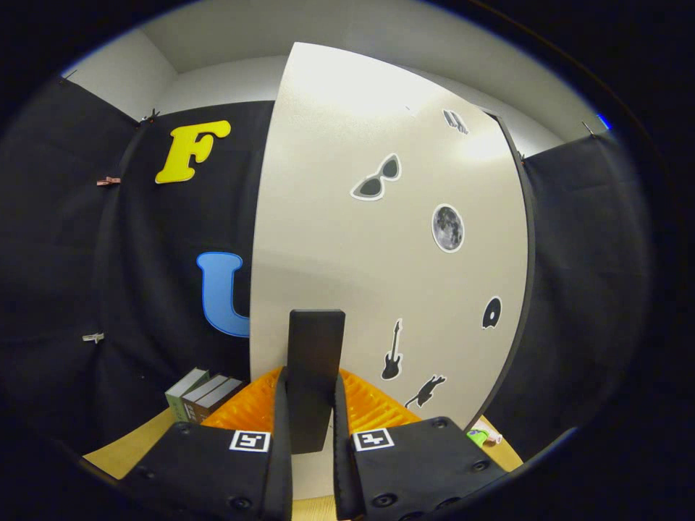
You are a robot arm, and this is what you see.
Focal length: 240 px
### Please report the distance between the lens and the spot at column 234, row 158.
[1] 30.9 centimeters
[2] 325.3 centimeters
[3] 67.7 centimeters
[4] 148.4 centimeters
3

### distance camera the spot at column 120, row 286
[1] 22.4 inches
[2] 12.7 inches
1

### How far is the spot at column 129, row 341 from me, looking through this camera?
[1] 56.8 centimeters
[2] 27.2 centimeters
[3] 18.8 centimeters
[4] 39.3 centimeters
1

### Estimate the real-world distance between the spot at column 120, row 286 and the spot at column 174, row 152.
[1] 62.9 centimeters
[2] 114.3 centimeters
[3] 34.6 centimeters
1

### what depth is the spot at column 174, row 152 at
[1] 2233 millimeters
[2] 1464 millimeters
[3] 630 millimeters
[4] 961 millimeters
3

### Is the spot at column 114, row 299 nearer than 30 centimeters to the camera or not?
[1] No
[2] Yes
1

